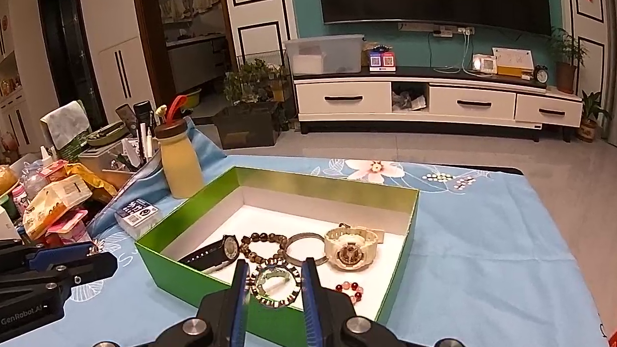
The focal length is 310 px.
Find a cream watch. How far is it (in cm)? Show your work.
Position in the image: (350, 248)
Edge pixels: (324, 244), (376, 252)
Span in the image = sqrt((376 - 324)^2 + (252 - 244)^2) = 53 px
True span: about 6.0 cm
Depth = focal length * true span / span in the image = 310 * 6.0 / 53 = 35.1 cm
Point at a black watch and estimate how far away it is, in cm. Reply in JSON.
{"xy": [220, 253], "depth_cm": 36.9}
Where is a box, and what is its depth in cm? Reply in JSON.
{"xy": [341, 51], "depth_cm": 164.9}
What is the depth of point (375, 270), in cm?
33.3
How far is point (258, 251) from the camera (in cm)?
39.6
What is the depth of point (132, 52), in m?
2.42
